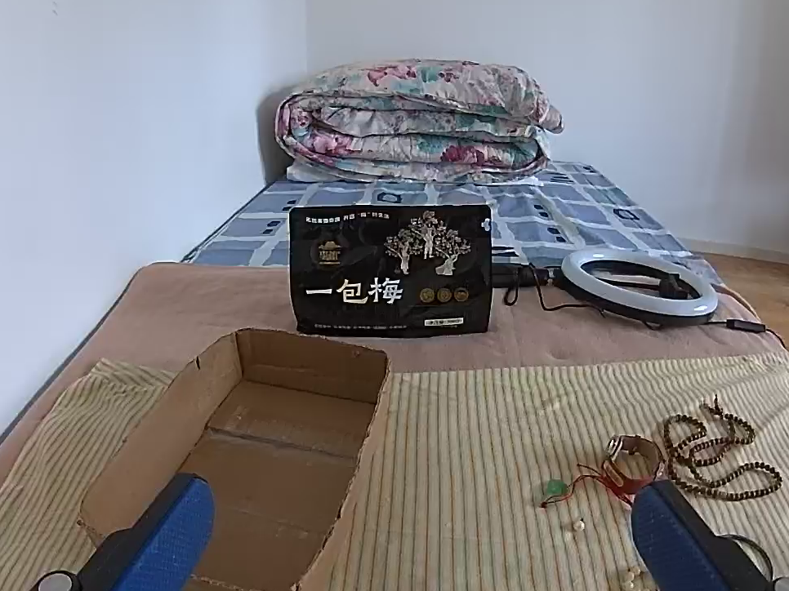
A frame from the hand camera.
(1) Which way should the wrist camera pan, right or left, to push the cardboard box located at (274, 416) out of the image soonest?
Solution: Right.
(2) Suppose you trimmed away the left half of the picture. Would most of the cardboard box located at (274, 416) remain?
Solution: No.
